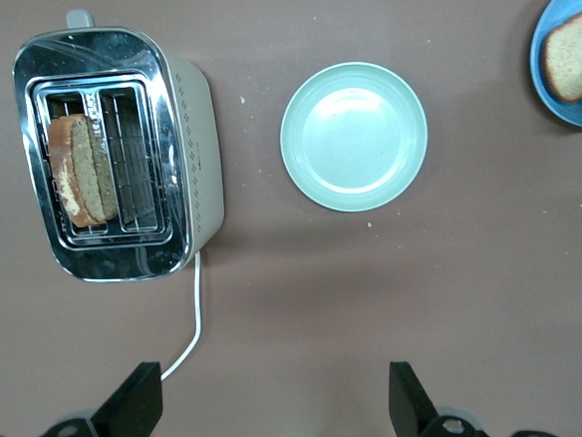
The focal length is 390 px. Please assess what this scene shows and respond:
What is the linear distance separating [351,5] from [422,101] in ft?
0.518

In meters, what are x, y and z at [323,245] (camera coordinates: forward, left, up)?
(0.578, -0.049, -0.041)

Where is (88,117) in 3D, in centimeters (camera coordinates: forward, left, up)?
(37.3, 19.4, 9.7)

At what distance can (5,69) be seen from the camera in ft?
1.790

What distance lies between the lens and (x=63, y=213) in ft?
1.300

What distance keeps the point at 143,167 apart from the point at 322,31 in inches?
11.59

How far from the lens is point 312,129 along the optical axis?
53.5cm

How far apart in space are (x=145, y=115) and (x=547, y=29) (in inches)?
20.19

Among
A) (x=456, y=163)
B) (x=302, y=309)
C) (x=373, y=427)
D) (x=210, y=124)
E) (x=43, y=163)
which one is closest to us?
(x=43, y=163)

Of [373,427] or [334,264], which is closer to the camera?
[334,264]

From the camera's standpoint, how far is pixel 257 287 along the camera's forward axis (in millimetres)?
595

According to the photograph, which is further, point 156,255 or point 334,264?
point 334,264

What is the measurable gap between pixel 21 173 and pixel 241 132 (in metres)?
0.333

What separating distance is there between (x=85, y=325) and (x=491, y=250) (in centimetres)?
64.6

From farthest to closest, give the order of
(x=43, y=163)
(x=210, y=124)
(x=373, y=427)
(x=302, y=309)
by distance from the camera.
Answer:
(x=373, y=427) > (x=302, y=309) > (x=210, y=124) > (x=43, y=163)

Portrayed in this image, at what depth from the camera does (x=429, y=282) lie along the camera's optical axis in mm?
583

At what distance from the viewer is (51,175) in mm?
394

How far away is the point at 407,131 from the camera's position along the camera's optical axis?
526 millimetres

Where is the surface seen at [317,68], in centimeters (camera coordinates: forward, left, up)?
(52.7, -3.6, 20.4)

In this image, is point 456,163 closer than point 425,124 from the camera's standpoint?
No

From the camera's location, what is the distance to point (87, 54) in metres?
0.360

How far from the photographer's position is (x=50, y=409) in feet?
2.159

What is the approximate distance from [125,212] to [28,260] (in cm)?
31.7
